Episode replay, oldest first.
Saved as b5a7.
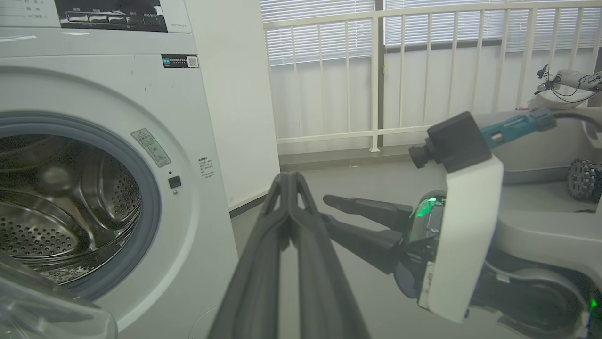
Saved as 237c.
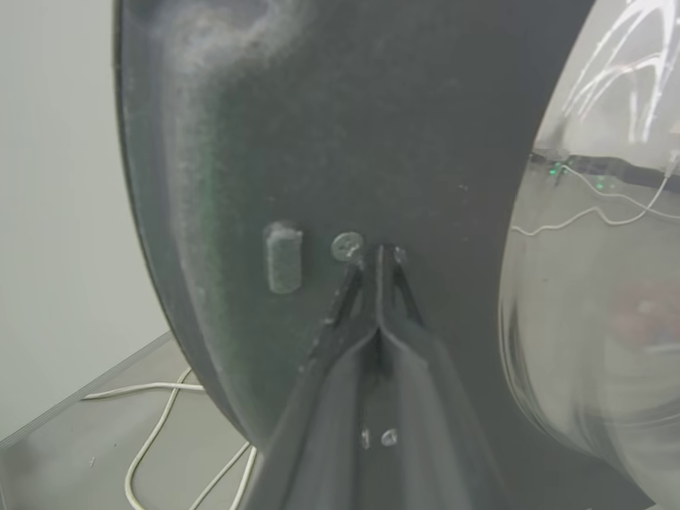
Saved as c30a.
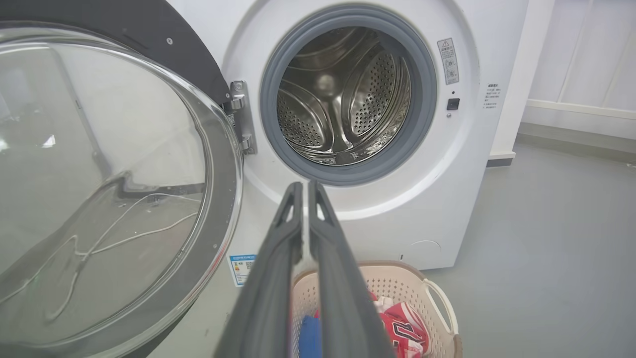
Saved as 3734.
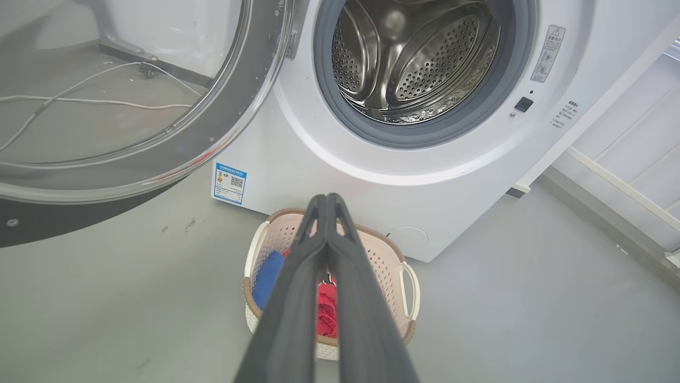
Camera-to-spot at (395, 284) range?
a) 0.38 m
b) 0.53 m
b
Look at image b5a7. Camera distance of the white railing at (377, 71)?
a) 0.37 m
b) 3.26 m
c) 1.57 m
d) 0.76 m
c
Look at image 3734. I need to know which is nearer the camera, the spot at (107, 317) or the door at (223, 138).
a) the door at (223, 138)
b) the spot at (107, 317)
a
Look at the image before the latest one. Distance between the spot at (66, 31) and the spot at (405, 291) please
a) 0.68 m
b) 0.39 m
a
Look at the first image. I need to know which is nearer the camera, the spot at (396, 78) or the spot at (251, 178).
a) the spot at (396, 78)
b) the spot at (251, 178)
b
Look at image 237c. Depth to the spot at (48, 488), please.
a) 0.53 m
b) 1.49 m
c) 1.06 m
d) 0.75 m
d
